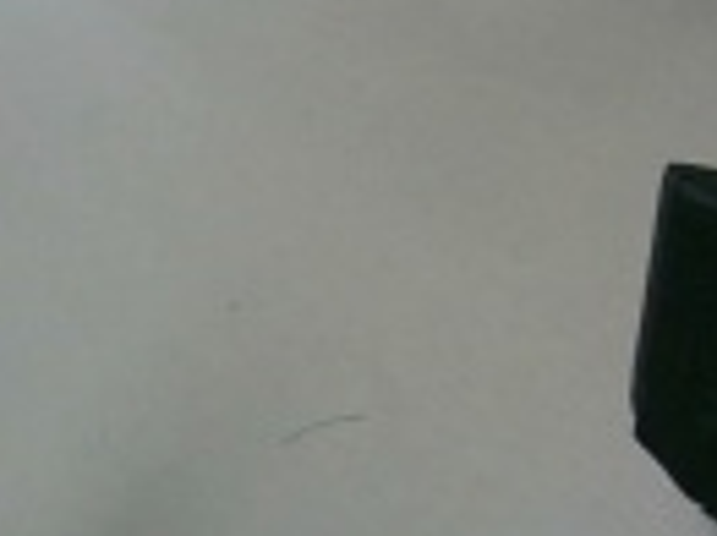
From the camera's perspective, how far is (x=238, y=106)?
0.745ft

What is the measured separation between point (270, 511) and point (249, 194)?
2.43 inches

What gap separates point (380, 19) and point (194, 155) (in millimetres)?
64

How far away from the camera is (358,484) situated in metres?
0.183

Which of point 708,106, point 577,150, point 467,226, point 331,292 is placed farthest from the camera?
point 708,106

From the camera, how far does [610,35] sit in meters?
0.277

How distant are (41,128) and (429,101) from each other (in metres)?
0.080

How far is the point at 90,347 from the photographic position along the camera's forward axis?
0.182 m

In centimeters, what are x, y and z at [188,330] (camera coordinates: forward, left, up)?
(19.0, 2.7, -1.0)

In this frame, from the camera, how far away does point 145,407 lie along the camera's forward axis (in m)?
0.179

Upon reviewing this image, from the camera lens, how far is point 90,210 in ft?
0.654

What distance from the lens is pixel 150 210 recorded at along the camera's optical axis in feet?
0.668

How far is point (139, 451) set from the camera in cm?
17.4

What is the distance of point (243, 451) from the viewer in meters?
0.179

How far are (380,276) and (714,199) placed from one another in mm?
116

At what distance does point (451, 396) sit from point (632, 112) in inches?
3.59

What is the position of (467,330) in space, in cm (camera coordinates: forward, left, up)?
(20.8, -1.7, -1.0)

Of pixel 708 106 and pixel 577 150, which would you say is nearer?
pixel 577 150

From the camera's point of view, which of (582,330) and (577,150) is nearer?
(582,330)

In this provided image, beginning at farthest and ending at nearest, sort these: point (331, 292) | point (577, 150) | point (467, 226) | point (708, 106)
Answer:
point (708, 106) → point (577, 150) → point (467, 226) → point (331, 292)

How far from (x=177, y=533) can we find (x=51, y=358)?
0.033 metres

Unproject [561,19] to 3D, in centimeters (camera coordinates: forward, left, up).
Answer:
(27.6, -4.4, 5.6)
